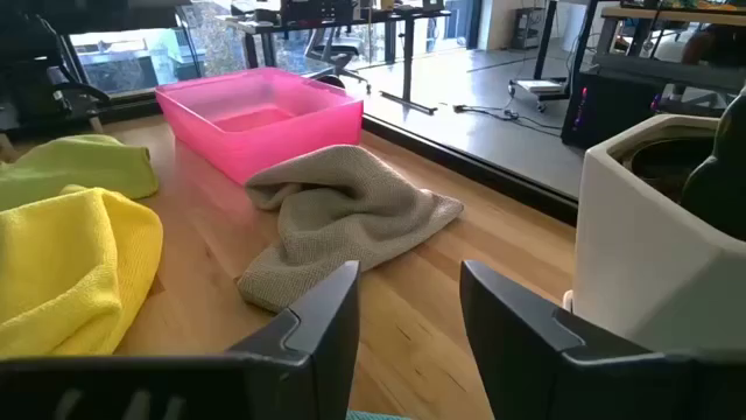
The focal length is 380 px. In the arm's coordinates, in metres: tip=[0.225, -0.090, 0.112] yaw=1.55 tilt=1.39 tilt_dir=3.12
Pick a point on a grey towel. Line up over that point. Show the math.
Grey towel: pixel (344, 216)
Spot straight below the gripper: below the image
Offset right in the image: about -0.040 m
Offset up in the image: about 0.192 m
Image right, in the arm's axes = (cos(yaw), sin(yaw)) = (cos(1.55), sin(1.55)) = (0.021, 1.000)
Image up, in the arm's axes = (-sin(yaw), cos(yaw)) = (-1.000, 0.021)
Move = offset right * image right + offset up * image up = -0.040 * (0.021, 1.000) + 0.192 * (-1.000, 0.021) = (-0.193, -0.036) m
New position = tip + move = (0.225, -0.090) + (-0.193, -0.036) = (0.032, -0.126) m
Length of the move = sqrt((-0.193)^2 + (-0.036)^2) = 0.196 m
Lined up already (within 0.02 m)? 0.196 >= 0.02, so no
